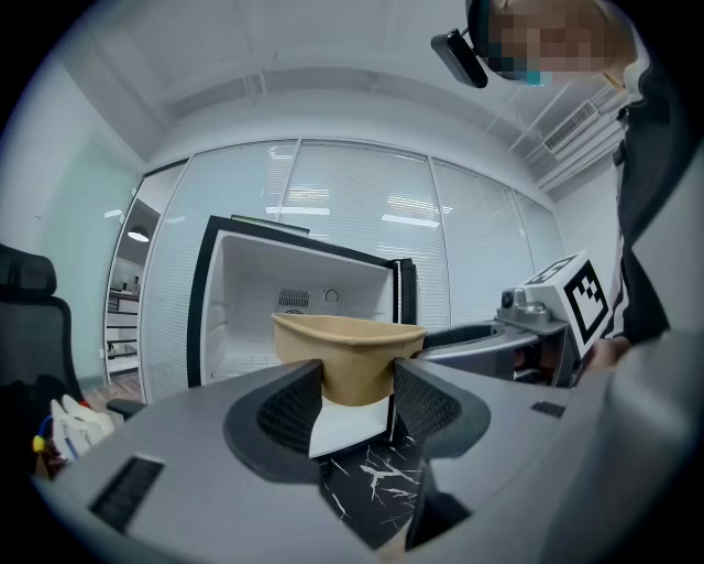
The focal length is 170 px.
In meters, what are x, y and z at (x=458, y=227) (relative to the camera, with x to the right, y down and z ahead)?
(0.757, -0.396, 1.079)

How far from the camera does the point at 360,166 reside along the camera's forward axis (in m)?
1.094

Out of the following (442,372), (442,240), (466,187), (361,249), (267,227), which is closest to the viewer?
(442,372)

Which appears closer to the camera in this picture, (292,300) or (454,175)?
(292,300)

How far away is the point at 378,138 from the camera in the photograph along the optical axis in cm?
116.3

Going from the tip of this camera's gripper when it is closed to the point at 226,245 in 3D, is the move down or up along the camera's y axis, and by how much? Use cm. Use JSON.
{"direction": "up", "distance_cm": 11.4}

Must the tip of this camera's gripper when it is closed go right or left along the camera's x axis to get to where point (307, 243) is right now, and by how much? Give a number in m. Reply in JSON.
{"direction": "left", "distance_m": 0.098}

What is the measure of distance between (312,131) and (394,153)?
0.718 m

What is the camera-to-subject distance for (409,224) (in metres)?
1.032

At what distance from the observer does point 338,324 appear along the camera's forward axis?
0.243m

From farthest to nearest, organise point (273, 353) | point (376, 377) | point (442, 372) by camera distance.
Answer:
1. point (273, 353)
2. point (376, 377)
3. point (442, 372)

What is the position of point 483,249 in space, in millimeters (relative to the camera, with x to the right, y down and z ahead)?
(978, -243, 1074)

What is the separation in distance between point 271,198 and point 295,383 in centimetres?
118.0

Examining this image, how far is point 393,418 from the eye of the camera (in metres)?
0.342

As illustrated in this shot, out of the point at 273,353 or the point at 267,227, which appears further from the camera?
the point at 273,353

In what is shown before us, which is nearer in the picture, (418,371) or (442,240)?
(418,371)

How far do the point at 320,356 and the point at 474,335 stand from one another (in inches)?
6.46

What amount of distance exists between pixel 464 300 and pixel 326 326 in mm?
1060

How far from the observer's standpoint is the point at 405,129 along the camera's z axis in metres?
1.235

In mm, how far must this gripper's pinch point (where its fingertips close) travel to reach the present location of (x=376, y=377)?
19

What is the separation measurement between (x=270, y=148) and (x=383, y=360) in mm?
1634

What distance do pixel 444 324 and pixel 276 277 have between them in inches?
37.28

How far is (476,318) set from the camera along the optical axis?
0.959m

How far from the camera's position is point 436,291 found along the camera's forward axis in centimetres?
95.9

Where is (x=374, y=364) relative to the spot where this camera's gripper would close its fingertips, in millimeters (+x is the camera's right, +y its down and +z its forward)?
(6, 6, 1)

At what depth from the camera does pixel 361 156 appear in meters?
1.120

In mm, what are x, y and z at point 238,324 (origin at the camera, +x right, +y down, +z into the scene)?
(-307, 114, 378)
